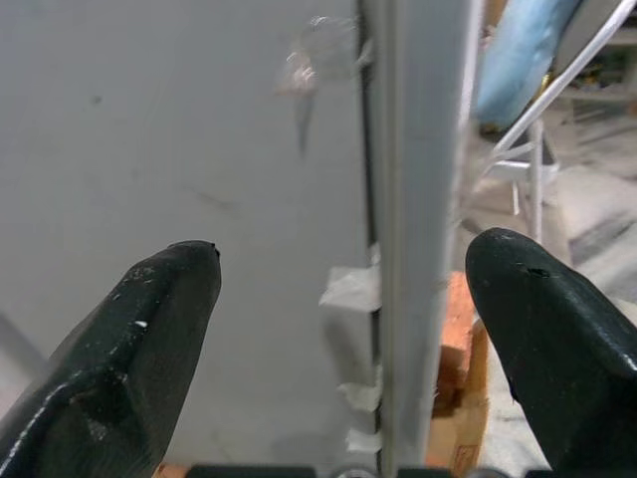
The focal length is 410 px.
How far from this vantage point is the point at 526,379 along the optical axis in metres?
0.078

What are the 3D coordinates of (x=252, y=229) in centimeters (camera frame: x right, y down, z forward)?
(-4.0, -0.6, 24.2)

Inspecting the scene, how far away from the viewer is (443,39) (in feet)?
0.502

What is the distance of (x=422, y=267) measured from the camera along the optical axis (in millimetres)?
229

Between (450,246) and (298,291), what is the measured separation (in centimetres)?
10.3

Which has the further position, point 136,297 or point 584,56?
point 584,56

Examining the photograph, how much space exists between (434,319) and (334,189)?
0.111 meters

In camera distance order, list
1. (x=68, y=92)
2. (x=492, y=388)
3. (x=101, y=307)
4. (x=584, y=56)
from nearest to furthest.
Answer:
(x=101, y=307)
(x=68, y=92)
(x=584, y=56)
(x=492, y=388)

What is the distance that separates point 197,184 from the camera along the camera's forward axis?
0.758 ft

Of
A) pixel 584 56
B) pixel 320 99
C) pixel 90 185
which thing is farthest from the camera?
pixel 584 56

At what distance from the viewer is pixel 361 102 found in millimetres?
176

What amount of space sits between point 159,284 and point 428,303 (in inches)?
7.92

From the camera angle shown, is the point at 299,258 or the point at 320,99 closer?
the point at 320,99

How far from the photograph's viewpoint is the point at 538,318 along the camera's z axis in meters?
0.073

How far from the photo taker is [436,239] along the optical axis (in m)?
0.213

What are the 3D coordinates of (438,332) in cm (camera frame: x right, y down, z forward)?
(7.8, 6.0, 26.4)

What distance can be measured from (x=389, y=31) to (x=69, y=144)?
19.6 centimetres

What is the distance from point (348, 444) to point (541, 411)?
365 mm

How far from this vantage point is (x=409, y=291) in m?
0.243

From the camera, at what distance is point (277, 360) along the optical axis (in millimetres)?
331

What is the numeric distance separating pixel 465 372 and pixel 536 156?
1.472 ft

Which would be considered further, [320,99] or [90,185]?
[90,185]

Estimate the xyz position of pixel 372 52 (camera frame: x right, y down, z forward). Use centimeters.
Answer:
(2.2, -7.6, 16.4)
